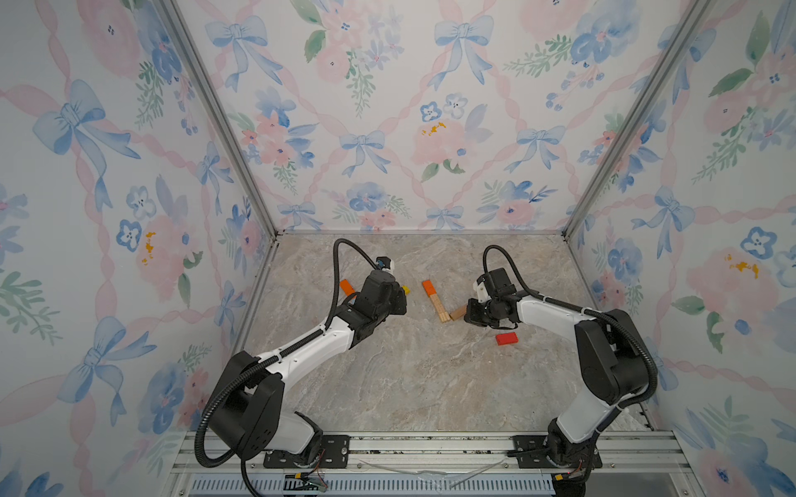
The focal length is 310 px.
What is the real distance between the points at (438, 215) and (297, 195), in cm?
54.0
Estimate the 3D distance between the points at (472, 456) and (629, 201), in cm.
86.8
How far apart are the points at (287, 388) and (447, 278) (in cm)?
73.2
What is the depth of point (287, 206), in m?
1.167
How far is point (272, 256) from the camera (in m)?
1.183
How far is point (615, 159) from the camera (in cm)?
98.3
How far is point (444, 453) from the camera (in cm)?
77.1
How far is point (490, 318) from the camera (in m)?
0.827
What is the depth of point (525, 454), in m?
0.753
